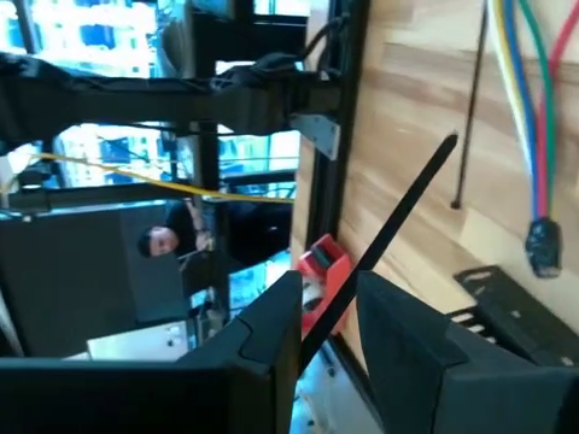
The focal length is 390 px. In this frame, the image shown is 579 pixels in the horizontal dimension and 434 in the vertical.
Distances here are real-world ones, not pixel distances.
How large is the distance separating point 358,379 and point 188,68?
0.714 meters

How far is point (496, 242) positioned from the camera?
334 millimetres

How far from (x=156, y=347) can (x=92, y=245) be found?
1423mm

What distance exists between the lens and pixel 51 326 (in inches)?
146.10

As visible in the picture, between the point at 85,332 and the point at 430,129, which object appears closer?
the point at 430,129

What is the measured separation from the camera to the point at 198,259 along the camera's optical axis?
2.695 metres

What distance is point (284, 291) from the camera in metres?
0.087

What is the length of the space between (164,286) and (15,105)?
12.276 feet

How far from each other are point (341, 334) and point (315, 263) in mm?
152

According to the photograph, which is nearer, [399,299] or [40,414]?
[40,414]

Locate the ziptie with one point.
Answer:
(389, 235)

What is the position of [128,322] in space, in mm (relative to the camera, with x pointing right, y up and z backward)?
(-1622, -1064, -3931)

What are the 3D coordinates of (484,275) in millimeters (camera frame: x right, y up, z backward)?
(168, -50, -332)

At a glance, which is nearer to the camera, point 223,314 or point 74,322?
point 223,314

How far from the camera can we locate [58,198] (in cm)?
95.1

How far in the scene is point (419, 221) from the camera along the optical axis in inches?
17.06

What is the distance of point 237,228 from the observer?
2.727 meters

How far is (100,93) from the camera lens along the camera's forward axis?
1.348 feet
